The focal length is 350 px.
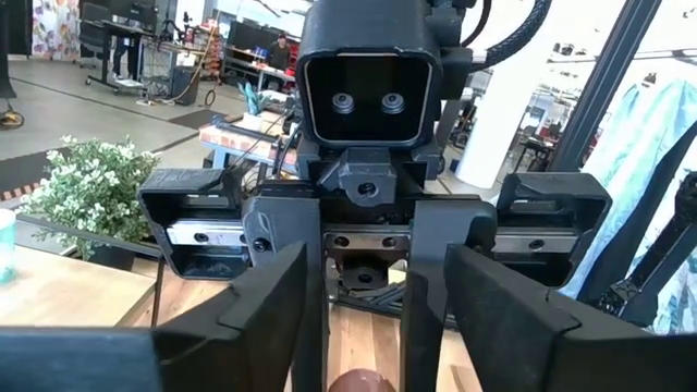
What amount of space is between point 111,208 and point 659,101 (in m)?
2.92

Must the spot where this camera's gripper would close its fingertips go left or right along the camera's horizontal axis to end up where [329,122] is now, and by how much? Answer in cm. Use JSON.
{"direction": "left", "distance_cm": 1.8}

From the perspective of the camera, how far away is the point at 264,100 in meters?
1.90

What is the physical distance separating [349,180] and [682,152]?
281.4 cm

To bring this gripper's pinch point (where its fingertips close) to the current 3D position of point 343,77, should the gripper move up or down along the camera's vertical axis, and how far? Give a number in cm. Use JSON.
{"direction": "up", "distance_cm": 6.2}

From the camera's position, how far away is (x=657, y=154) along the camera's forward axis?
2207 mm

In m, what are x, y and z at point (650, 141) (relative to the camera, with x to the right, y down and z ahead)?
(1.885, -0.364, 2.192)

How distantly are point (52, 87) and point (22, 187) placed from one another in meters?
2.97

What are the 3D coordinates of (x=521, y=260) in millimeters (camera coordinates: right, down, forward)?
(76, 28, 158)

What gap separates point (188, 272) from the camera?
0.17m

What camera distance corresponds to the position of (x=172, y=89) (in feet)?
17.18

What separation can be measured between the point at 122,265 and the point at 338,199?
21.76 inches

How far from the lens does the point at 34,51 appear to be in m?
4.89

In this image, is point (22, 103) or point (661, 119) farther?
point (22, 103)

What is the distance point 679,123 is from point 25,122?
201.67 inches

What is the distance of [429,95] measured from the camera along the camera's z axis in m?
0.13

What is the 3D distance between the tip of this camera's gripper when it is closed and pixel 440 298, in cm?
3.2

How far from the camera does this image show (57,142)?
9.941 feet

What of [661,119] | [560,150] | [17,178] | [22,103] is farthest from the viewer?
[22,103]

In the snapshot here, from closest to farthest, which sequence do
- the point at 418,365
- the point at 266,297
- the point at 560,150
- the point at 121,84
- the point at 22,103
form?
the point at 266,297 → the point at 418,365 → the point at 560,150 → the point at 22,103 → the point at 121,84

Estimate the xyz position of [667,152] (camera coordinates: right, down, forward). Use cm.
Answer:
(197.7, -28.8, 218.1)

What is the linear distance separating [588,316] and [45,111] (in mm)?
4844

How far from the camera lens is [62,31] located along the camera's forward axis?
5004mm

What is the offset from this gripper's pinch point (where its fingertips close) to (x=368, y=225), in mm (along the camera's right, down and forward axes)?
(-3, -8, 38)

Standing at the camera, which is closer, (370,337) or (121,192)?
(121,192)

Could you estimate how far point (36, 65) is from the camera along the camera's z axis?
505.4 centimetres

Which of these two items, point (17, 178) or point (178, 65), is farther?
point (178, 65)
